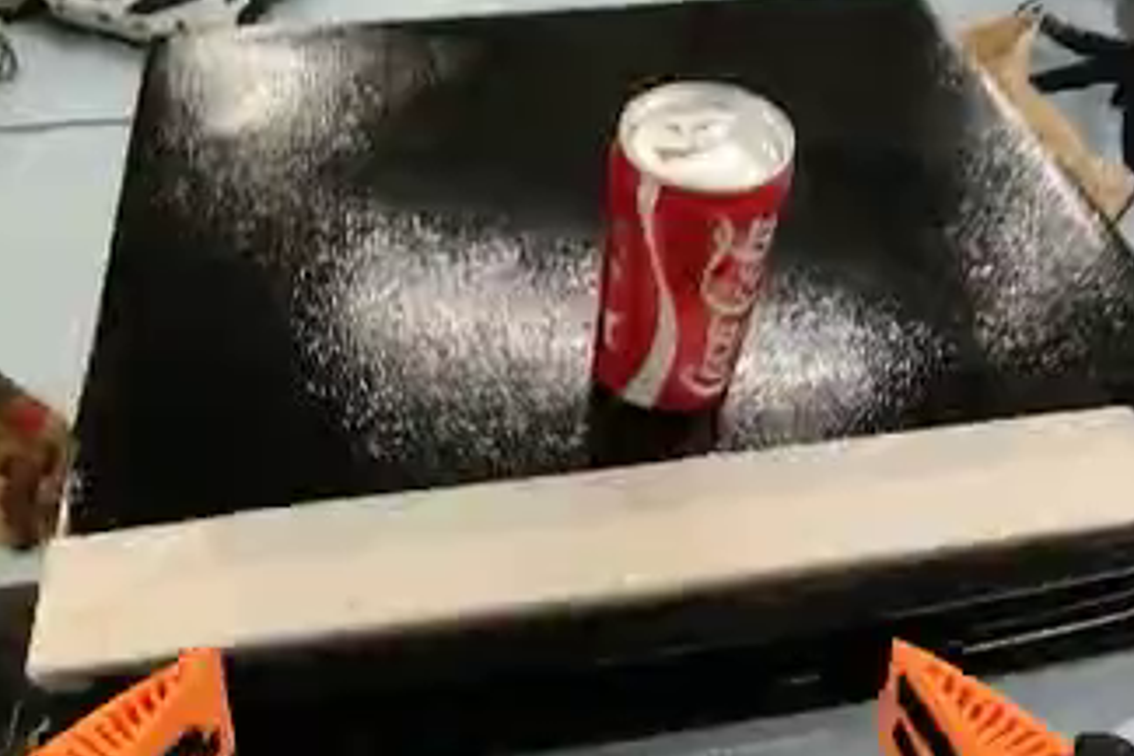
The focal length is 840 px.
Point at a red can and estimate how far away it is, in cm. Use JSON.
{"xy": [705, 152], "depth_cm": 25.2}
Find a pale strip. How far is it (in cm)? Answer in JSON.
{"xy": [705, 523], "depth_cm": 29.9}
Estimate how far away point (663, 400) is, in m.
0.318
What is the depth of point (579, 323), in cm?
35.4
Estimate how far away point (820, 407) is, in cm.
33.1
